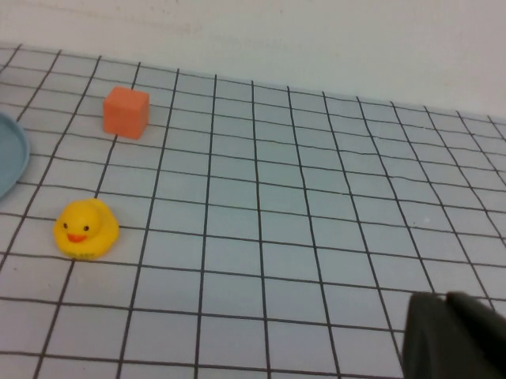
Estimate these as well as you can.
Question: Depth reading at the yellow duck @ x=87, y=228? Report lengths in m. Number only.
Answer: 0.351

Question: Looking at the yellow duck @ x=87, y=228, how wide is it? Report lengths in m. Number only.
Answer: 0.046

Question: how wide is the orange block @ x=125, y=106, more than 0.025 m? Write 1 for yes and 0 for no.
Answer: 1

